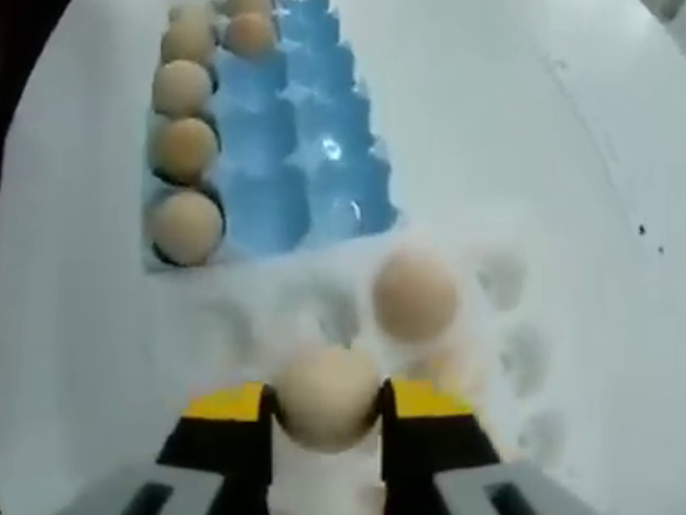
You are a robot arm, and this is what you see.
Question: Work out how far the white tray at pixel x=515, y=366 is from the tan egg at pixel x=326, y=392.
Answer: 11.9 centimetres

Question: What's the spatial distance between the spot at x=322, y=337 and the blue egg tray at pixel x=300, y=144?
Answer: 10.6 centimetres

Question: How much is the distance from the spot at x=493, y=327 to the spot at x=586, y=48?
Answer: 41.2 centimetres

